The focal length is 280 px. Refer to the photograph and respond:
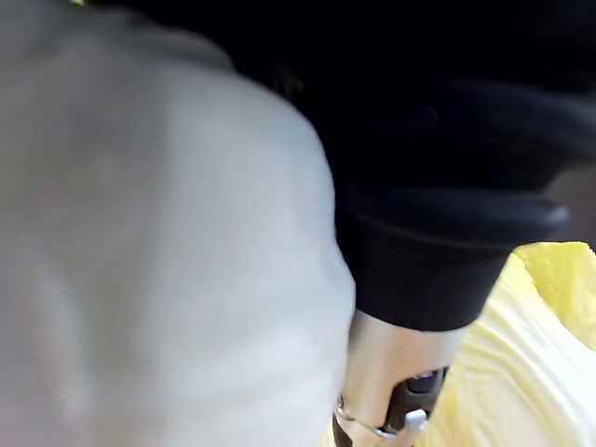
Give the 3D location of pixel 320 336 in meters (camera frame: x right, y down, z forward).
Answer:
(0.003, 0.023, 0.061)

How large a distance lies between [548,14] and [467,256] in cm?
4.3

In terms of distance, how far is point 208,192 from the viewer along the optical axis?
5.1 centimetres

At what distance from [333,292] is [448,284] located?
2.7 cm

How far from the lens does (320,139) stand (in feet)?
0.204

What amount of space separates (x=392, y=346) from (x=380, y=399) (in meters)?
0.025

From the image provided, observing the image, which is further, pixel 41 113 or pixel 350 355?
pixel 350 355

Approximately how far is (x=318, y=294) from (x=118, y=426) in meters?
0.044

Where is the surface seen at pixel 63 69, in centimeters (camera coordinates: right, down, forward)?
(-4.2, -2.9, 4.9)

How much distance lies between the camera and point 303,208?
6.0 cm

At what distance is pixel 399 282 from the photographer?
6.8 centimetres

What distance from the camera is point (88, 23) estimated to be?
0.168 feet

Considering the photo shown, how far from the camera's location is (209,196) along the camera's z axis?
2.01 inches

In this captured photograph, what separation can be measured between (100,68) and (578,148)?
8.5 centimetres

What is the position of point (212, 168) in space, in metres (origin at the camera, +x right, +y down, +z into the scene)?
(-0.017, -0.012, 0.051)

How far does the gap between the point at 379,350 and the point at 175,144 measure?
0.071 metres

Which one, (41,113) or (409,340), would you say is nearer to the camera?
(41,113)

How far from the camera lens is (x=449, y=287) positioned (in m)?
0.066

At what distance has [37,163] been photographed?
0.048 meters

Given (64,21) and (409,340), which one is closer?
(64,21)

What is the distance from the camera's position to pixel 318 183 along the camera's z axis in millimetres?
62
